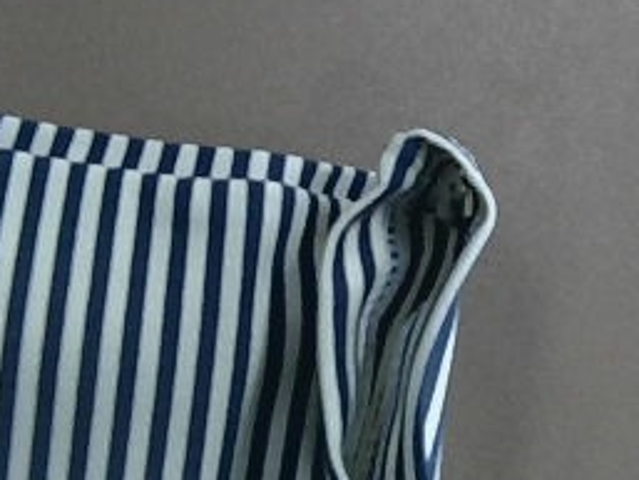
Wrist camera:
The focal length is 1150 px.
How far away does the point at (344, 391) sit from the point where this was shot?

Approximately 7.3 inches.

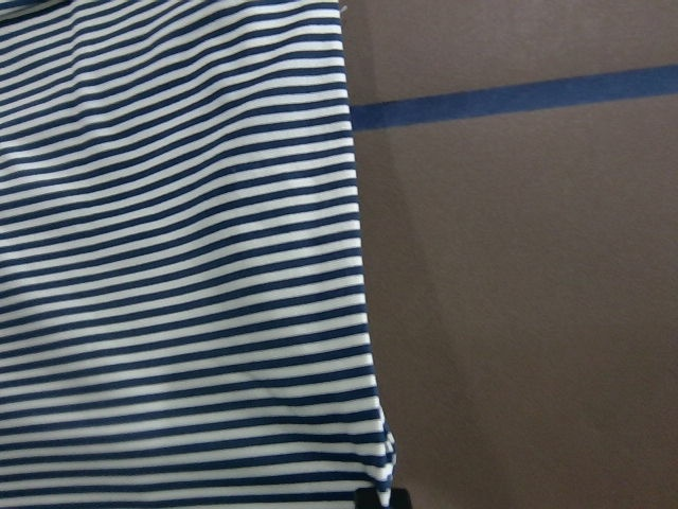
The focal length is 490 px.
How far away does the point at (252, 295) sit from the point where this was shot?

Approximately 7.0 inches.

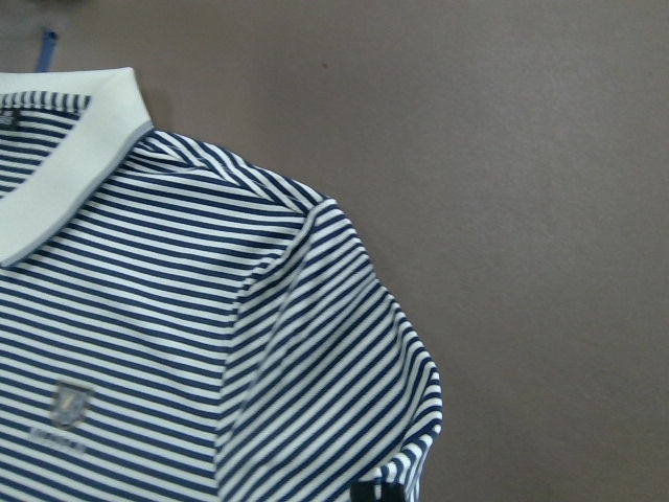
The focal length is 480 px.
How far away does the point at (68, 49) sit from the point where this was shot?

Approximately 12.2 inches.

